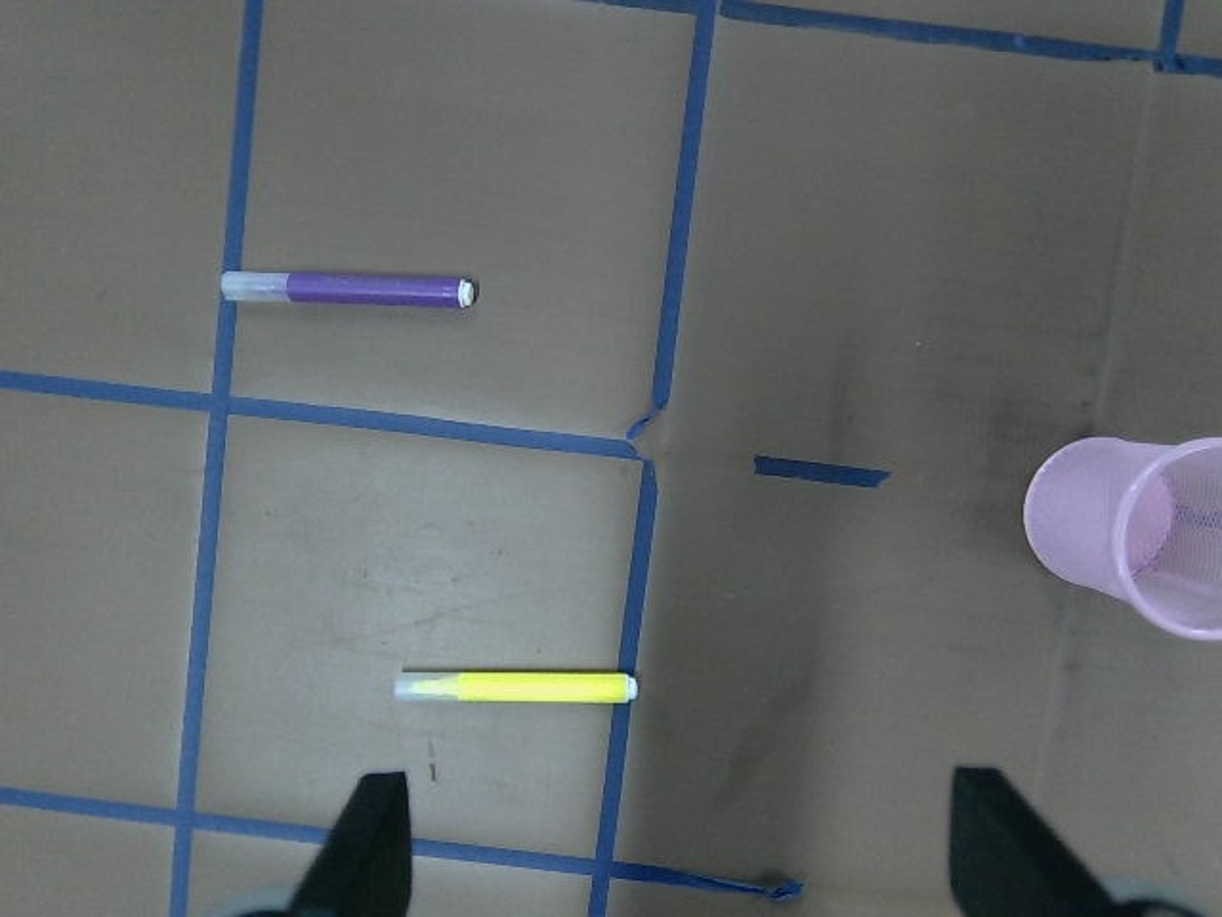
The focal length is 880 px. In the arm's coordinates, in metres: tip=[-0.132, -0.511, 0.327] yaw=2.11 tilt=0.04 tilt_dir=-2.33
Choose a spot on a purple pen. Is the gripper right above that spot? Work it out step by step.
Purple pen: pixel (239, 285)
Where the gripper would land: (645, 526)
Error right in the image: about -0.216 m
Error up in the image: about 0.132 m
Image right, in the arm's axes = (cos(yaw), sin(yaw)) = (cos(2.11), sin(2.11)) = (-0.513, 0.858)
Image up, in the arm's axes = (-sin(yaw), cos(yaw)) = (-0.858, -0.513)
Move = error right * image right + error up * image up = -0.216 * (-0.513, 0.858) + 0.132 * (-0.858, -0.513) = (-0.002, -0.253) m
New position = tip + move = (-0.132, -0.511) + (-0.002, -0.253) = (-0.134, -0.764) m
Distance to move = sqrt((-0.002)^2 + (-0.253)^2) = 0.253 m
Lined up (within 0.02 m)? 0.253 >= 0.02, so no
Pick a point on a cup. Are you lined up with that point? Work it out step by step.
Cup: pixel (1121, 516)
Where the gripper would land: (645, 526)
Error right in the image: about 0.207 m
Error up in the image: about 0.017 m
Image right, in the arm's axes = (cos(yaw), sin(yaw)) = (cos(2.11), sin(2.11)) = (-0.513, 0.858)
Image up, in the arm's axes = (-sin(yaw), cos(yaw)) = (-0.858, -0.513)
Move = error right * image right + error up * image up = 0.207 * (-0.513, 0.858) + 0.017 * (-0.858, -0.513) = (-0.121, 0.169) m
New position = tip + move = (-0.132, -0.511) + (-0.121, 0.169) = (-0.253, -0.342) m
Distance to move = sqrt((-0.121)^2 + 0.169^2) = 0.208 m
Lined up (within 0.02 m)? 0.208 >= 0.02, so no
